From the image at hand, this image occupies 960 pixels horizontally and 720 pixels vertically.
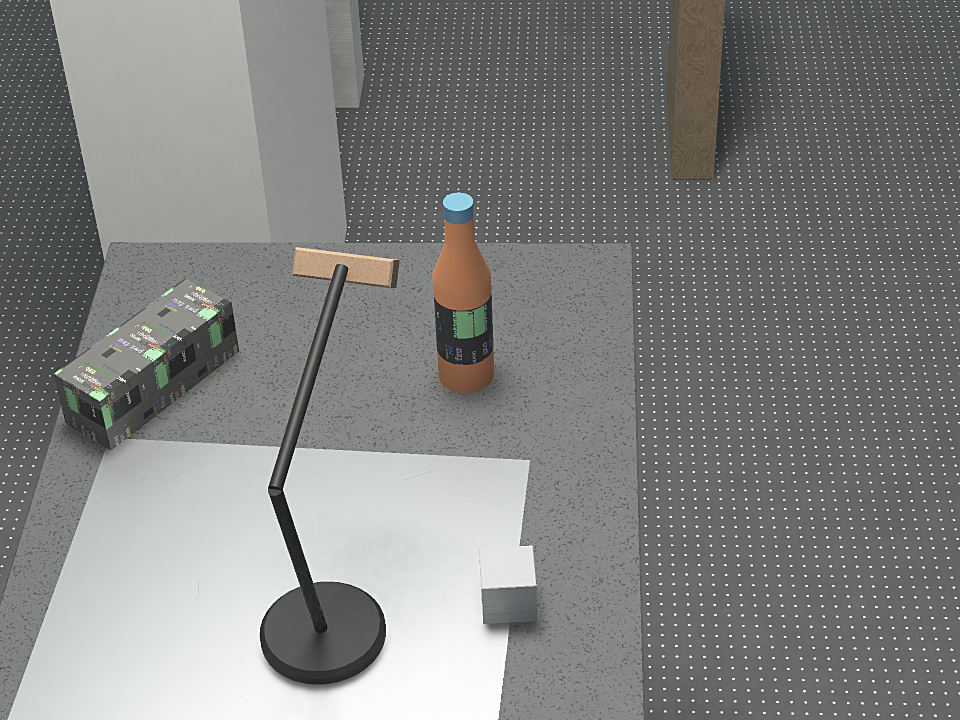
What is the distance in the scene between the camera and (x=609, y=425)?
195.0 cm

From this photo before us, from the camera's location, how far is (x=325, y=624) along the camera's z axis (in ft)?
5.66

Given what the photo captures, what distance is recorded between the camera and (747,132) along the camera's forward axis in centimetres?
385.4

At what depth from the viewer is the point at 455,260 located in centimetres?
188.9

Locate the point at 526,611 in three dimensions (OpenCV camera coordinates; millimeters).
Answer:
(43, 234, 1745)

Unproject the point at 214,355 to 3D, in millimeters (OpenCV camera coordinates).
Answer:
(-285, -5, 2019)

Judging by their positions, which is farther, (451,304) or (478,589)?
(451,304)

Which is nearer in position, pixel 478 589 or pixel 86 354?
pixel 478 589

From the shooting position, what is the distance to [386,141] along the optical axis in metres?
3.87

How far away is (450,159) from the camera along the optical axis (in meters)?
3.82

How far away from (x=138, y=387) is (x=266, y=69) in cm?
89.6

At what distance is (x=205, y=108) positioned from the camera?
2.61 meters

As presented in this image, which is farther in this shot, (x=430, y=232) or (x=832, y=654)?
(x=430, y=232)

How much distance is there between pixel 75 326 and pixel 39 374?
0.450 feet

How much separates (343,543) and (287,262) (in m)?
0.45

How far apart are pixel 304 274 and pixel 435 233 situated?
6.542 ft

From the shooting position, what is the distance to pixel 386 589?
1.79 m
